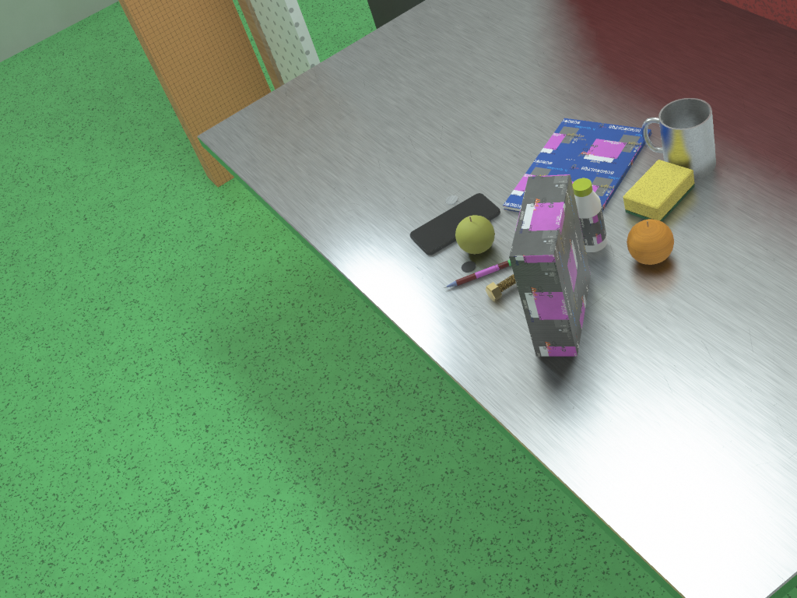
What's the distance to the spot at [236, 480] from the camera position?
[A] 253cm
[B] 53cm
[C] 552cm
[D] 116cm
Answer:
[A] 253cm
What's the distance to the bottle seen at [590, 216] from the camera position?
[A] 89cm
[B] 167cm
Answer:
[B] 167cm
What's the distance to the box seen at [551, 265] from the camera position?
[A] 103cm
[B] 52cm
[C] 145cm
[D] 74cm
Answer:
[C] 145cm
What's the distance to the book seen at [585, 157] from the camera position?
[A] 133cm
[B] 188cm
Answer:
[B] 188cm
